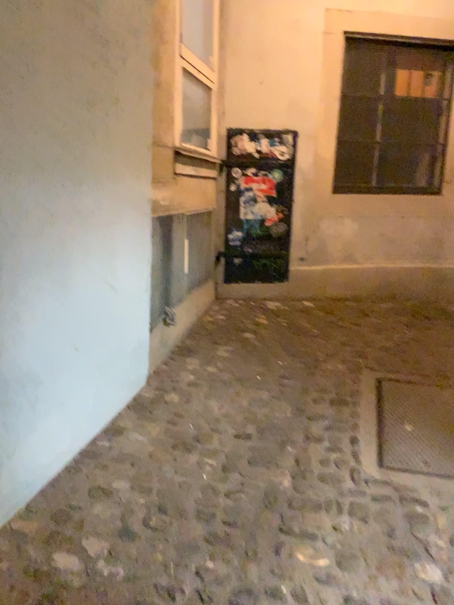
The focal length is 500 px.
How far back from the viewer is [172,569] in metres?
1.59

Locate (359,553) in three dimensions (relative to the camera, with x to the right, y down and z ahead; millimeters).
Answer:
(443, 855, 1662)

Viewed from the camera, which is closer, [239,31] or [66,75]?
[66,75]

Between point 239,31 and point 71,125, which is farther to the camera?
point 239,31

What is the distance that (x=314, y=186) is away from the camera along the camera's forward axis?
420cm

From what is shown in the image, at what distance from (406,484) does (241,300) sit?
2.42m

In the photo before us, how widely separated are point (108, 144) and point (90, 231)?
38 cm

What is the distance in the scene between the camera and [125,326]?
239cm

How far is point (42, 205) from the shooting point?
1725 mm

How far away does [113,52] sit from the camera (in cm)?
203

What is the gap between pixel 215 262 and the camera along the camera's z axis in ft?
13.4

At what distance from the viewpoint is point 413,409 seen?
2584 mm

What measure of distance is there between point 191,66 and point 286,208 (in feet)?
4.87

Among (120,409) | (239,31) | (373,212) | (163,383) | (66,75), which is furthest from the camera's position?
(373,212)

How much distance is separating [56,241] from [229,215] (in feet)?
8.02

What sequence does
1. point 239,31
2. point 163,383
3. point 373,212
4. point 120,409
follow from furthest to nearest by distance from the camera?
point 373,212 → point 239,31 → point 163,383 → point 120,409

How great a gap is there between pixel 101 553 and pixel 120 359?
92cm

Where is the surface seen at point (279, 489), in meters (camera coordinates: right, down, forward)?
(0.21, 0.77, 1.98)

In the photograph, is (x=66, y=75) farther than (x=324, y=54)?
No

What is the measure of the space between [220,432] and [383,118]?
128 inches

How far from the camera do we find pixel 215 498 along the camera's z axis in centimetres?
192

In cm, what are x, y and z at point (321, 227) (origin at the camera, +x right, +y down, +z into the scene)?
(82, -59, 428)

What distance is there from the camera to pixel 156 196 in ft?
8.60
